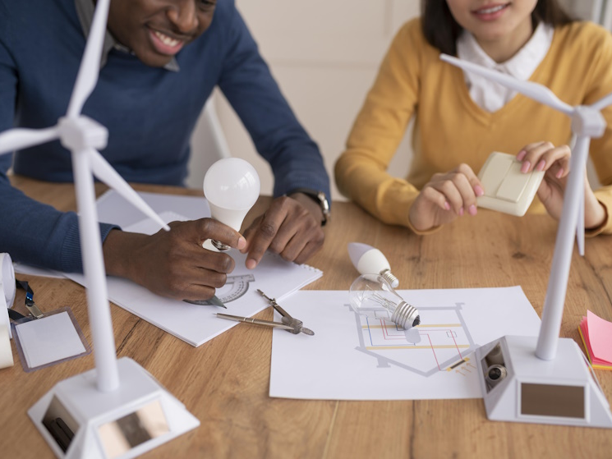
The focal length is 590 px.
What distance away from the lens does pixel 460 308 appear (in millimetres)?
901

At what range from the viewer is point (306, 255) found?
3.43ft

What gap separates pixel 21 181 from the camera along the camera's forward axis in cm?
145

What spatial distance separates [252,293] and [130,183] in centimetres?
71

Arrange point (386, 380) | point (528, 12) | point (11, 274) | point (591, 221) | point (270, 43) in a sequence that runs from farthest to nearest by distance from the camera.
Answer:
1. point (270, 43)
2. point (528, 12)
3. point (591, 221)
4. point (11, 274)
5. point (386, 380)

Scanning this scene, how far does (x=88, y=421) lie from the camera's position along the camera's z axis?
1.98 feet

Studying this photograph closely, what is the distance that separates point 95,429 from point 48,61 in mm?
969

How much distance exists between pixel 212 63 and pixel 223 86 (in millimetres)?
74

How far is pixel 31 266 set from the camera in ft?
3.36

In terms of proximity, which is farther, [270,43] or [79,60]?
[270,43]

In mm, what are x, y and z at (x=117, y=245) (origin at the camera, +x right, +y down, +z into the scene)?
(-308, 25, 969)

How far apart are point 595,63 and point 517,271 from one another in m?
0.67

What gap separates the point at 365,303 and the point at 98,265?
1.39ft

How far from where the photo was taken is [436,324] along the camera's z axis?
33.7 inches

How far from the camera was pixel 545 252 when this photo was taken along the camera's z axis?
1090 mm

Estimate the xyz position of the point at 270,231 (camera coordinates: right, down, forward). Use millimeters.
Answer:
(-60, 4, 999)

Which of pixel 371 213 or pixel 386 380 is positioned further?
pixel 371 213

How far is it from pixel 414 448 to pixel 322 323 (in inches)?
10.4

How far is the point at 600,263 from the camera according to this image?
1051mm

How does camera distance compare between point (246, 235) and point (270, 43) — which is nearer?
point (246, 235)

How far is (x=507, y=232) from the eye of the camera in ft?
3.85

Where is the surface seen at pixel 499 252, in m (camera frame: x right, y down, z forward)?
(0.36, 0.04, 1.09)

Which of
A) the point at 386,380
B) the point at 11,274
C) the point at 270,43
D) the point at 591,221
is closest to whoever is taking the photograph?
the point at 386,380
